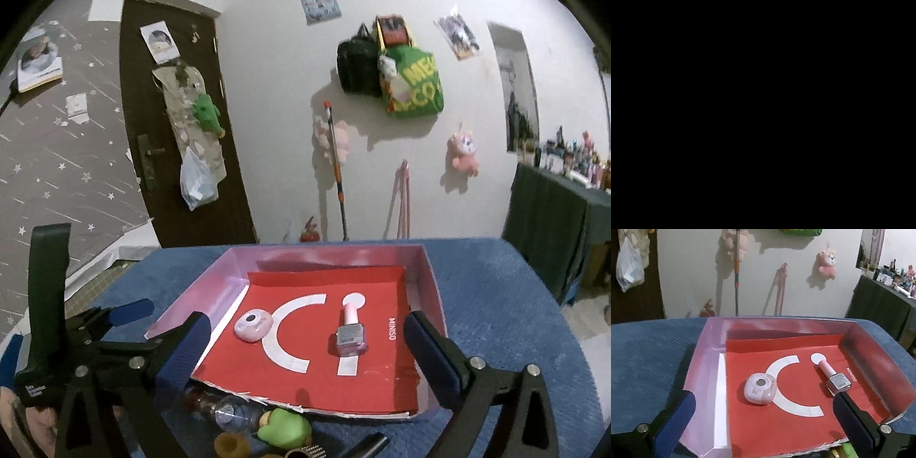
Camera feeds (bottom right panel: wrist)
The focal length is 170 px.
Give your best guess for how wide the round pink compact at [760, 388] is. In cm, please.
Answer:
roughly 5 cm
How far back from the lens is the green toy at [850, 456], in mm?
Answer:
roughly 139 mm
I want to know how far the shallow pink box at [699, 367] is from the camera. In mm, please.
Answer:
roughly 233 mm
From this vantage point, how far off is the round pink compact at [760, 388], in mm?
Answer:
roughly 229 mm
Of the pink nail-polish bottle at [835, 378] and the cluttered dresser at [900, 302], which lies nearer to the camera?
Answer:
the pink nail-polish bottle
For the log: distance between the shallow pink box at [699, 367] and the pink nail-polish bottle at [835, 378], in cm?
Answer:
roughly 22 cm
